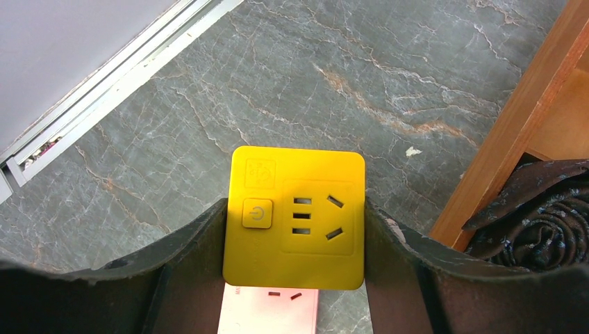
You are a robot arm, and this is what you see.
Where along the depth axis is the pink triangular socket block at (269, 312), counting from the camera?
0.203 meters
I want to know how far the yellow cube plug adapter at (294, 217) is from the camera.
0.125 meters
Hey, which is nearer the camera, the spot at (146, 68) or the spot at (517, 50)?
the spot at (517, 50)
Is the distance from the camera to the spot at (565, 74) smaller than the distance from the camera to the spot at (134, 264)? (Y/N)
N
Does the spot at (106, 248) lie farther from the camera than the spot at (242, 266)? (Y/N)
Y
